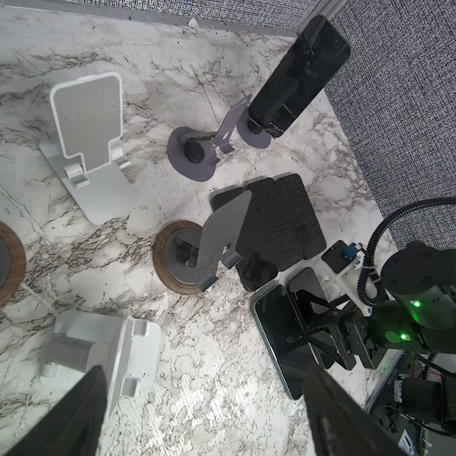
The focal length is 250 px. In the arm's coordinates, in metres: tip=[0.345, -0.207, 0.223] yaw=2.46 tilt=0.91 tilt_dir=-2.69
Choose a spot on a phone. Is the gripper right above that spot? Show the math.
Phone: pixel (276, 319)
Going straight down, the gripper lands at: (128, 355)
Error right in the picture ≈ 0.240 m
Error up in the picture ≈ 0.029 m
Picture right, in the arm's axes = (cos(yaw), sin(yaw)) = (cos(2.46), sin(2.46)) = (-0.777, 0.630)
Picture up, in the arm's axes = (-sin(yaw), cos(yaw)) = (-0.630, -0.777)
Move = error right × picture right + error up × picture up = 0.240 × (-0.777, 0.630) + 0.029 × (-0.630, -0.777) = (-0.205, 0.129) m
Goal = tip + move = (0.345, -0.207) + (-0.205, 0.129) = (0.140, -0.078) m
Distance to move = √((-0.205)² + 0.129²) = 0.242 m
Lined up (within 0.02 m)? 0.242 ≥ 0.02, so no
